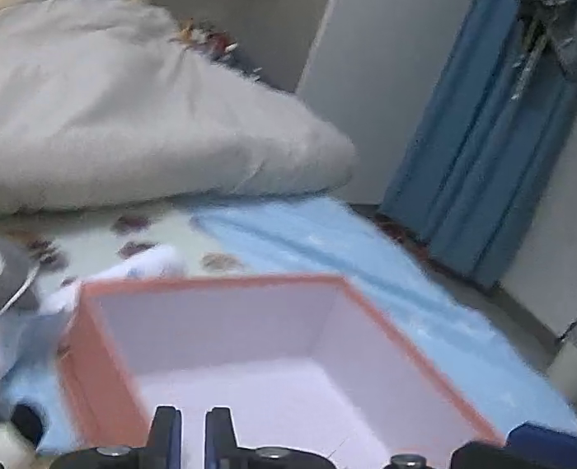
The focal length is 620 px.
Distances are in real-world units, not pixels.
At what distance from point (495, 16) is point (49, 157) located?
83.97 inches

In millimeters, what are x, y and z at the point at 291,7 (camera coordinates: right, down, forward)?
(29, -813, 2117)

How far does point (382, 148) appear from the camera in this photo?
257.1 cm

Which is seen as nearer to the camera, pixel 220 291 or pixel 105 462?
pixel 105 462

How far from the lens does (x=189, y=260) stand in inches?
32.81

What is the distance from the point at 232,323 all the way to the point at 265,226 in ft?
1.269

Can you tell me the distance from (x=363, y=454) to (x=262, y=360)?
161 mm

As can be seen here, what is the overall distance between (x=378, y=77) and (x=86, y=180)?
175.0 cm

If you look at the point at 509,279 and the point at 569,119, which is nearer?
the point at 569,119

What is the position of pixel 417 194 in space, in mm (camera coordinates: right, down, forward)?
(571, -181, 2684)

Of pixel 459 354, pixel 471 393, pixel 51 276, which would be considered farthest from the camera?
pixel 459 354

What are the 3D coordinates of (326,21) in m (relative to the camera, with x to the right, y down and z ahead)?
(0.142, -0.722, 2.008)

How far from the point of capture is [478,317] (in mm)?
1006

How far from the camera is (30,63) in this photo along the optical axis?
40.63 inches

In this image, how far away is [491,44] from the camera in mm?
2358

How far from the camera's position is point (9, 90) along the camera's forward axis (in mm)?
858

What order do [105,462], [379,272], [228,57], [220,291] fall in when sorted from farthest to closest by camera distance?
1. [228,57]
2. [379,272]
3. [220,291]
4. [105,462]

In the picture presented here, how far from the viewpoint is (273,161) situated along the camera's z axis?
1056 mm

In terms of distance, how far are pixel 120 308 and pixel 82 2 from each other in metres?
1.096

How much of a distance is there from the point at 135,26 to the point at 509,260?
5.877 ft

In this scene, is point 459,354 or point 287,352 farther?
point 459,354

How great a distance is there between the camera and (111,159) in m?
0.790

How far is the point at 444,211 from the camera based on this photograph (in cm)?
256.5
